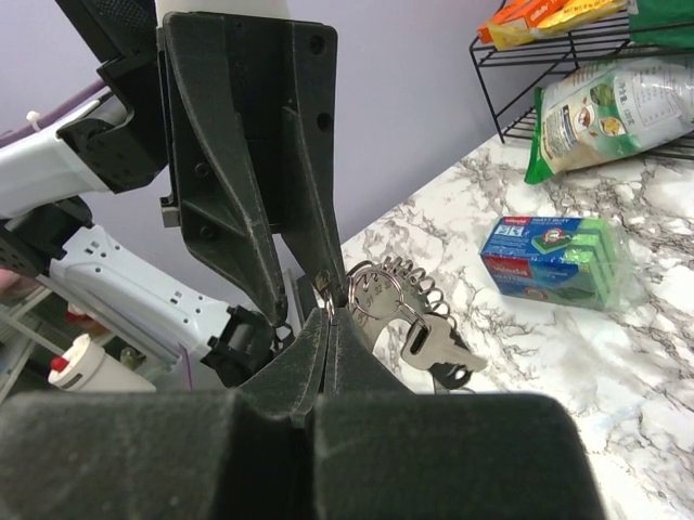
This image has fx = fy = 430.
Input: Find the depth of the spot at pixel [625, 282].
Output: 423 mm
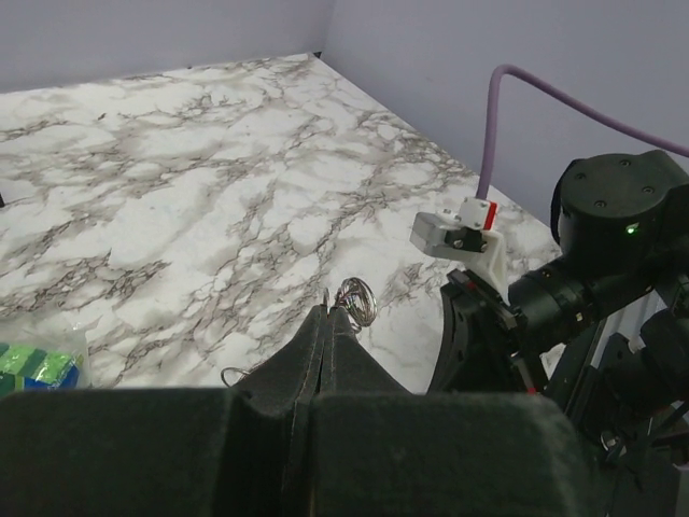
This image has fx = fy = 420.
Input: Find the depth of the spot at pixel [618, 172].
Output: 263 mm
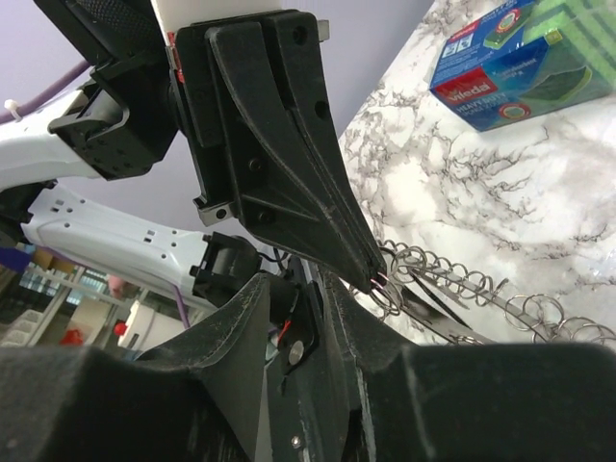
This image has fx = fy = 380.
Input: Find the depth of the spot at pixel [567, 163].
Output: 272 mm
